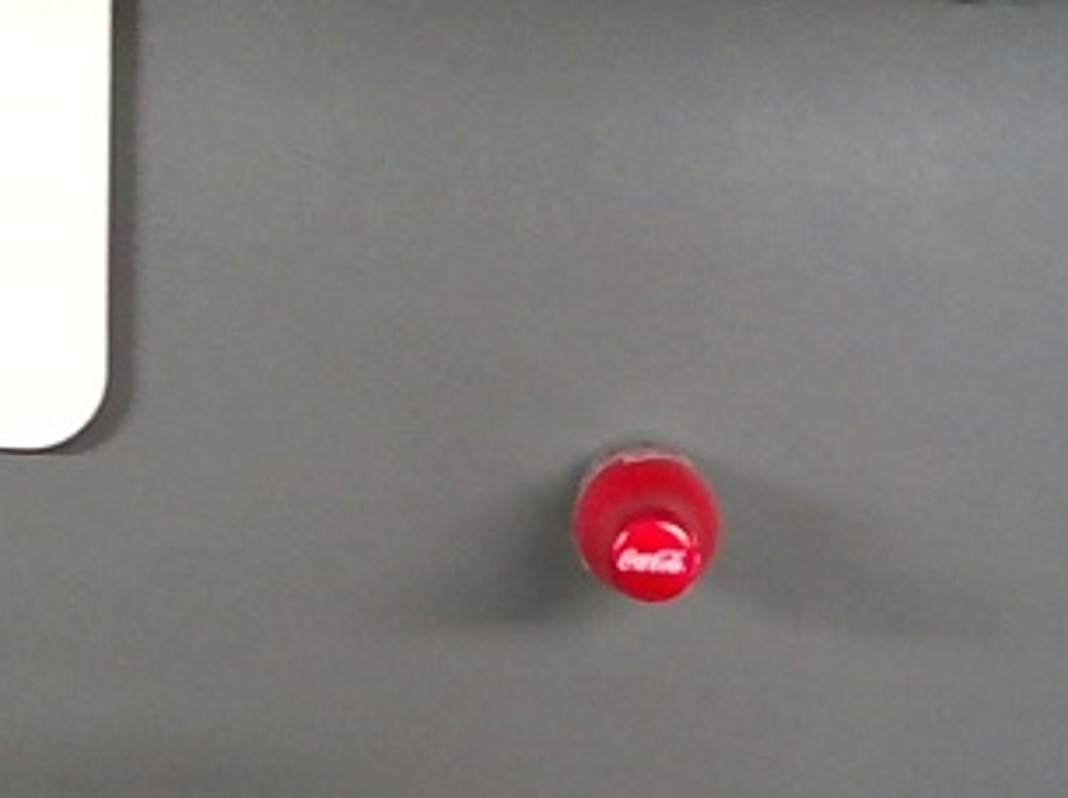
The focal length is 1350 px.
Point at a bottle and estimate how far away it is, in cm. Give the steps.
Location: (649, 523)
Edge pixels: (576, 523), (719, 523)
Span in pixels = 719 - 576 = 143 px
True span ≈ 5.6 cm
Depth = focal length × true span / span in pixels = 1350 × 5.6 / 143 = 52.9 cm
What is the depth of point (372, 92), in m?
0.574
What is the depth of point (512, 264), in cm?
58.2
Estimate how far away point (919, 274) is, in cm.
58.3
